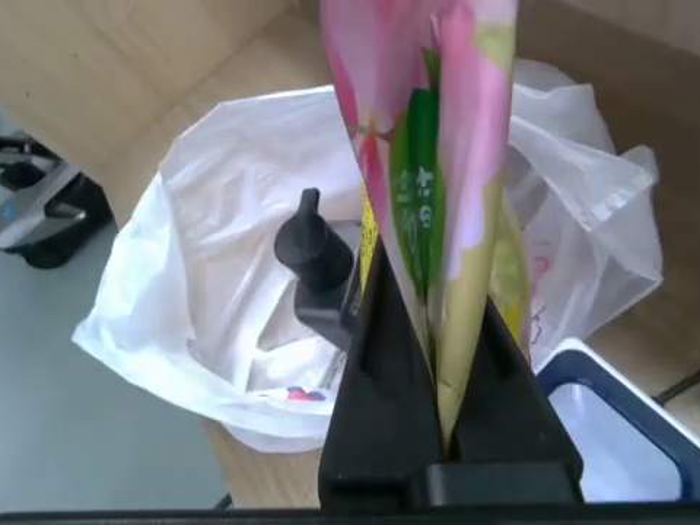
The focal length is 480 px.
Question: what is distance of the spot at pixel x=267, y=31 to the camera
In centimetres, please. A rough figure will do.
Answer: Depth: 57 centimetres.

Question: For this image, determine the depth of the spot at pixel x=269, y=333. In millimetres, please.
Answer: The camera is 355 millimetres from the spot at pixel x=269, y=333.

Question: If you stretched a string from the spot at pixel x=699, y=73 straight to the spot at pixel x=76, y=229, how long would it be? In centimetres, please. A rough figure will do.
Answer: 169 centimetres

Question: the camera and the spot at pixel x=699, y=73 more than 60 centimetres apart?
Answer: no

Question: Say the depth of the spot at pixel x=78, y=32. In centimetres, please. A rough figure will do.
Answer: Its depth is about 50 centimetres.

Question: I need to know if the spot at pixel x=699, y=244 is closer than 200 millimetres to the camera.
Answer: no

